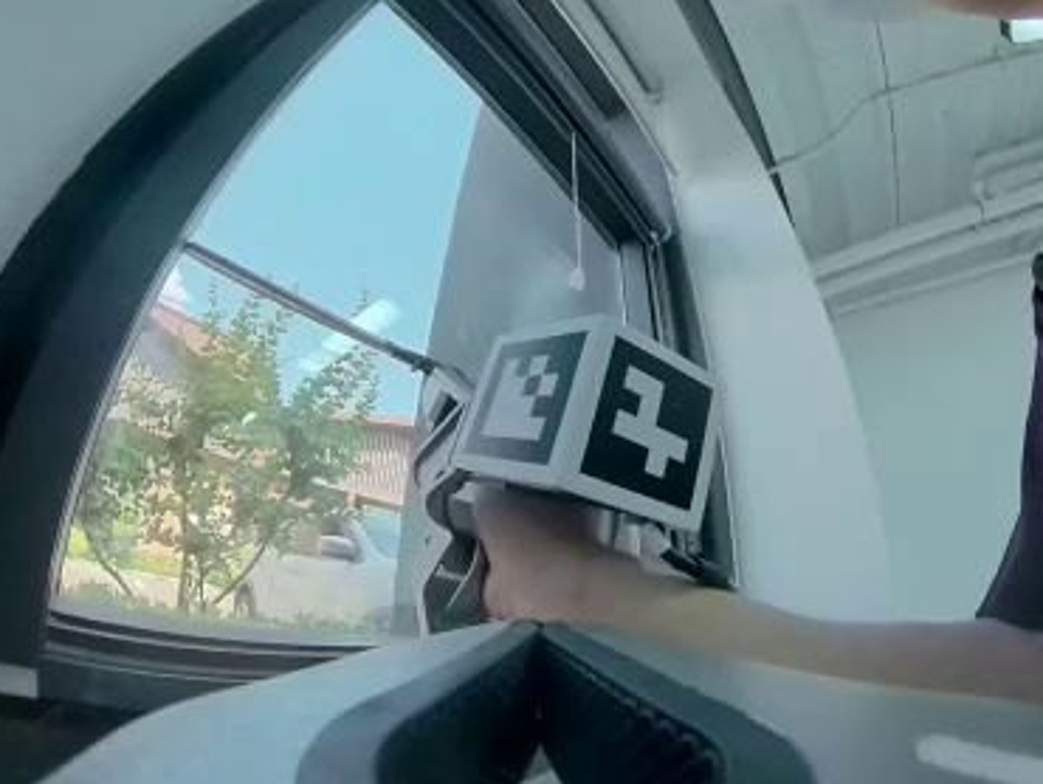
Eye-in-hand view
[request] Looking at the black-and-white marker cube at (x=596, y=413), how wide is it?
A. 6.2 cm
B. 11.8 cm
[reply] A
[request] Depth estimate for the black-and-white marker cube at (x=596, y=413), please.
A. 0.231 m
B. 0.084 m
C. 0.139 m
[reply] C
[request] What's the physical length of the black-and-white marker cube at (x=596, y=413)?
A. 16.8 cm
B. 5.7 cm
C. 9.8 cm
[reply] C
